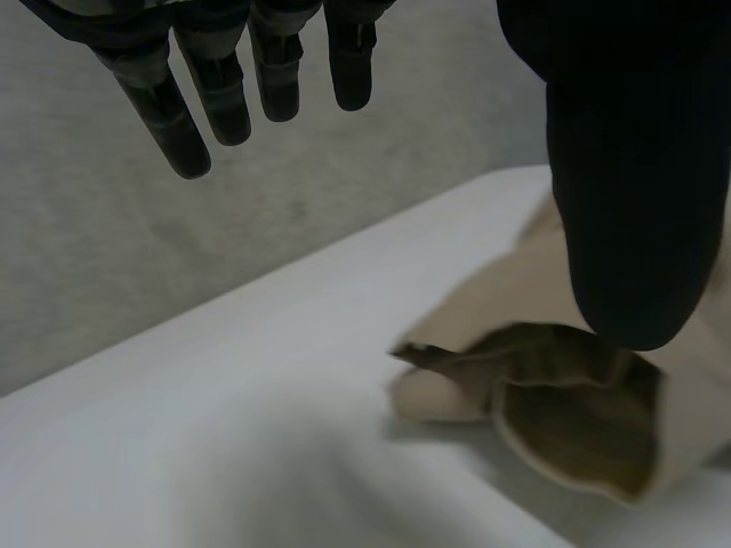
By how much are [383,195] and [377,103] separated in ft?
0.499

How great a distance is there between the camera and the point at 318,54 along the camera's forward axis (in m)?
0.672

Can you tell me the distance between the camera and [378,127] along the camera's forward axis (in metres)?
0.750

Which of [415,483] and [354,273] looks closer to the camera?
[415,483]

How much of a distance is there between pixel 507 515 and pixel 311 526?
4.86 inches

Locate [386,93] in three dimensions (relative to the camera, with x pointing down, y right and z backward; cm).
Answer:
(-31.0, 3.4, -75.0)

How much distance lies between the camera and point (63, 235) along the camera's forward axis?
0.521 meters

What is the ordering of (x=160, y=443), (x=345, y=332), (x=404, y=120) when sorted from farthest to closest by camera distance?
1. (x=404, y=120)
2. (x=345, y=332)
3. (x=160, y=443)

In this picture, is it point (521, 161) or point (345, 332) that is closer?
point (345, 332)

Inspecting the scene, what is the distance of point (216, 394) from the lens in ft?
1.384

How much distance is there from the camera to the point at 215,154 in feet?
1.992

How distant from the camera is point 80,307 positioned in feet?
1.768

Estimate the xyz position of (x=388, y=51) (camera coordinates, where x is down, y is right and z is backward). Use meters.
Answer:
(-0.376, 0.037, -0.741)

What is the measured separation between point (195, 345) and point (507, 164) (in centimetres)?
72.4

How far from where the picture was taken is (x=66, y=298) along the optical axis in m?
0.530

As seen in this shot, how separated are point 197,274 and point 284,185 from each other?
0.598 feet

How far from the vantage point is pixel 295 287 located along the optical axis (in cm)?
60.2

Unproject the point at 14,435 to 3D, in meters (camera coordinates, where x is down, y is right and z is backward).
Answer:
(0.153, -0.341, -0.430)

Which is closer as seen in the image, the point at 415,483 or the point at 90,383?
the point at 415,483

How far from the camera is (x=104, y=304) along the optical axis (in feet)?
1.815

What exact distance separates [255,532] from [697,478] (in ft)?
0.937

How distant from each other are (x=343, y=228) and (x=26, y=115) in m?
0.427

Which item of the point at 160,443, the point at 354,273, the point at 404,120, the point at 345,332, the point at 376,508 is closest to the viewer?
the point at 376,508
